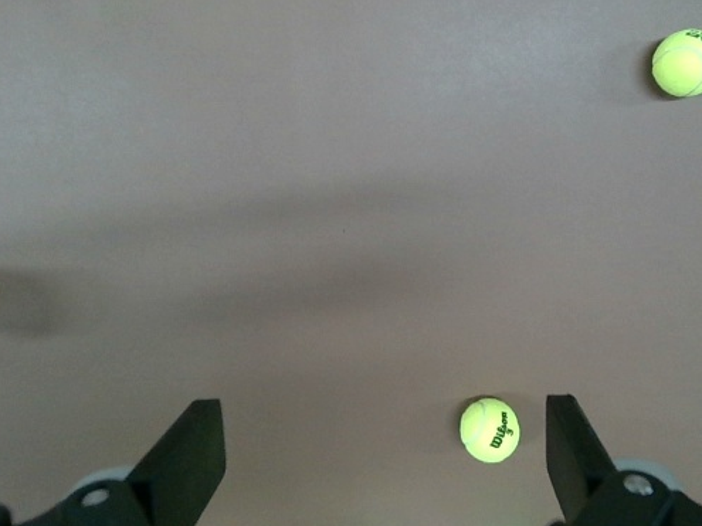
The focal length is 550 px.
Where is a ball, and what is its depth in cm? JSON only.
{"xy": [688, 61], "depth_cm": 53.5}
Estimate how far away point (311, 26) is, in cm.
58.8
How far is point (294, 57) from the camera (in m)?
0.594
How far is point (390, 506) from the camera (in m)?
0.688
